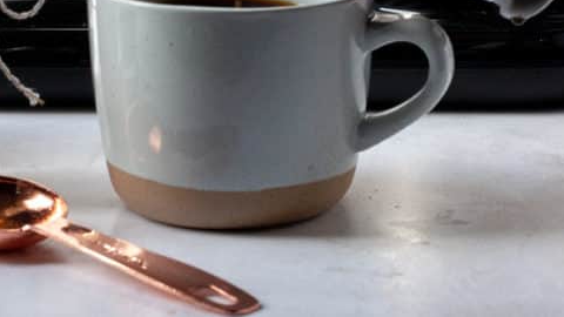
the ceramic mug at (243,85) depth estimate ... 88 cm
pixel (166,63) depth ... 89 cm
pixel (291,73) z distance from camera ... 89 cm
